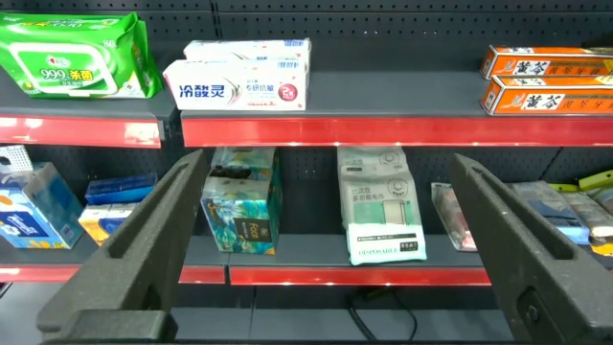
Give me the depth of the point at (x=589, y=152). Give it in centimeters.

83.8

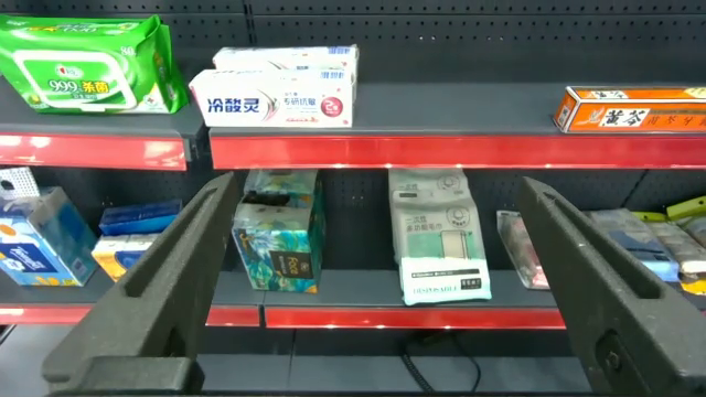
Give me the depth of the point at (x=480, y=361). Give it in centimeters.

100.3

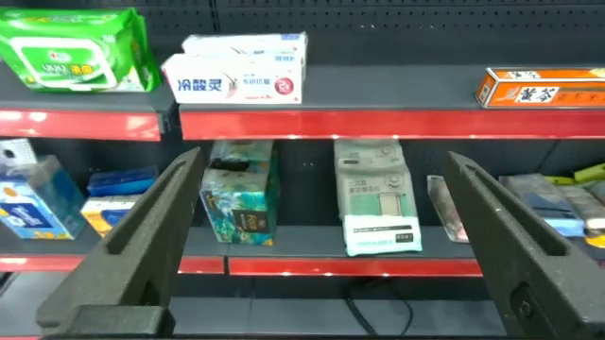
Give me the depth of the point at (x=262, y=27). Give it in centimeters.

64.4

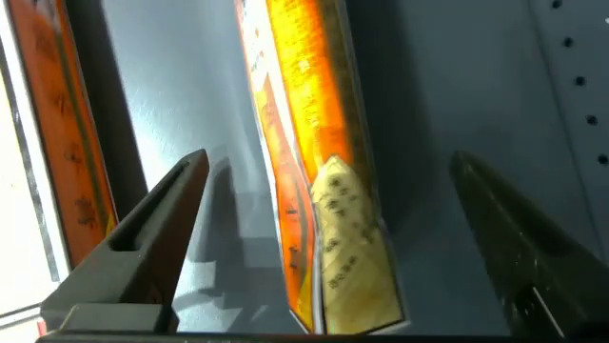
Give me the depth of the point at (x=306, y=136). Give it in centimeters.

10.9

